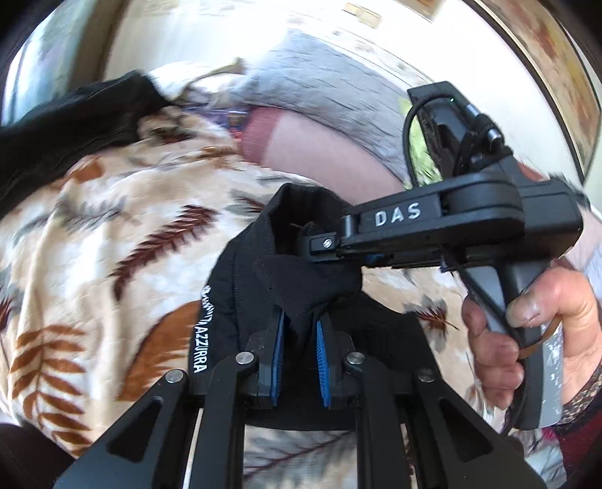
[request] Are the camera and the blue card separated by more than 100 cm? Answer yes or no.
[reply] I can't tell, because I don't see any blue card.
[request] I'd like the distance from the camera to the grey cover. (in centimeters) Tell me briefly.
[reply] The grey cover sits about 54.0 cm away.
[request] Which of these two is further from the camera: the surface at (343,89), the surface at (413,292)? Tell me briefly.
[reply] The surface at (343,89) lies farther out.
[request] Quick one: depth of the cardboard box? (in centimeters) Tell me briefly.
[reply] I don't see a cardboard box.
